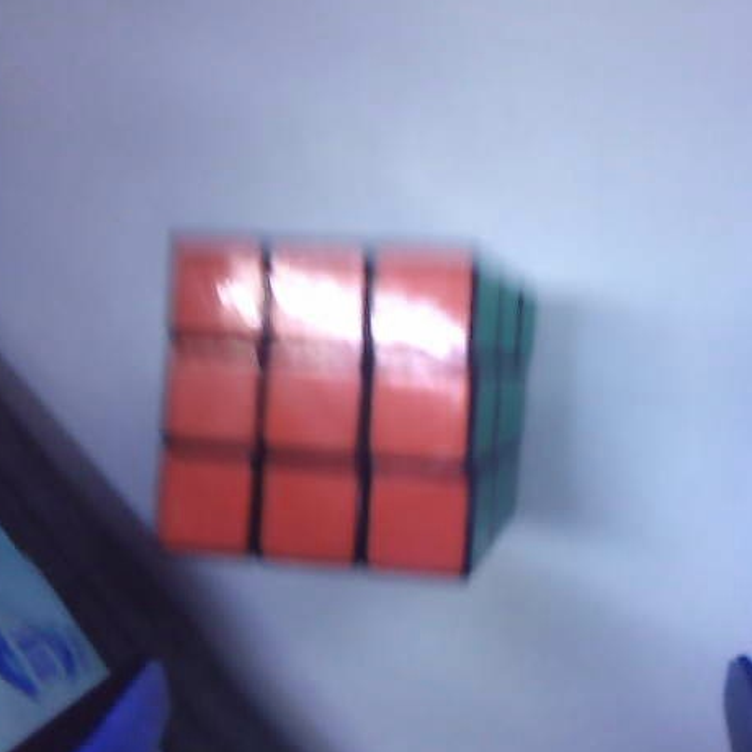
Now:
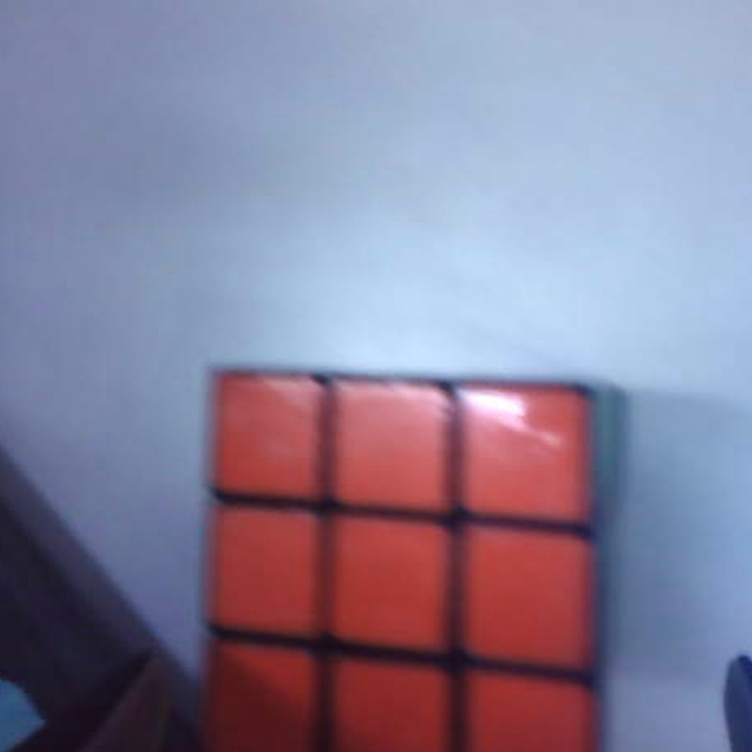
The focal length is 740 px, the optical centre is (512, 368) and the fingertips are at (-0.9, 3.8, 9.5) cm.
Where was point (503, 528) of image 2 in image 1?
[407, 358]
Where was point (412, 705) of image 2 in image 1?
[328, 500]
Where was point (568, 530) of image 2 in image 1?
[459, 360]
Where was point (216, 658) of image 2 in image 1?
[167, 464]
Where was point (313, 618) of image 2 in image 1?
[248, 430]
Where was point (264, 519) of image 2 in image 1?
[211, 351]
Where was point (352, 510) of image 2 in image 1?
[284, 344]
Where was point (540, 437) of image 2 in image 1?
[439, 287]
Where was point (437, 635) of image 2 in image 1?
[349, 440]
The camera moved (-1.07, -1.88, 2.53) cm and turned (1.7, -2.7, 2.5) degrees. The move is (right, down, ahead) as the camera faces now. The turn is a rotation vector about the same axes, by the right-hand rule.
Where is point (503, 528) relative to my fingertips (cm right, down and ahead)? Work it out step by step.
Match in image 1: (407, 358)
Lens distortion: small
Without the rotation = (407, 358) rotated by (-1.7, 2.7, -2.5) degrees = (442, 384)
Shift in y = 384 - 528 = -144 px
Pixels from centre = 384 - 368 = 16 px
Depth = (focal length * move down - pixels from centre * move ahead) / shift = (740 * (-1.88) - 16 * 2.53) / (-144) = (-1391.2 - 40.48) / (-144) = -1431.68 / (-144) = 9.9 cm
Right of the camera = (x - centre x) * depth / focal length = (503 - 512) * 9.9 / 740 = -0.1 cm
Down from the camera = (y - centre y) * depth / focal length = (528 - 368) * 9.9 / 740 = 2.1 cm
From the fingertips = (right, down, depth) - fingertips = (-0.1, 2.1, 9.9) - (-0.9, 3.8, 9.5) = (0.8, -1.7, 0.4) cm
Between the fingers? maybe
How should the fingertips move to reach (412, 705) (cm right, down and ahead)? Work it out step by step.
Match in image 1: (328, 500)
Lens distortion: small
Without the rotation = (328, 500) rotated by (-1.7, 2.7, -2.5) degrees = (370, 528)
Shift in y = 528 - 705 = -177 px
Pixels from centre = 528 - 368 = 160 px
Depth = (focal length * move down - pixels from centre * move ahead) / shift = (740 * (-1.88) - 160 * 2.53) / (-177) = (-1391.2 - 404.8) / (-177) = -1796 / (-177) = 10.1 cm
Right of the camera = (x - centre x) * depth / focal length = (412 - 512) * 10.1 / 740 = -1.4 cm
Down from the camera = (y - centre y) * depth / focal length = (705 - 368) * 10.1 / 740 = 4.6 cm
From the fingertips = (right, down, depth) - fingertips = (-1.4, 4.6, 10.1) - (-0.9, 3.8, 9.5) = (-0.5, 0.8, 0.6) cm
Between the fingers? maybe
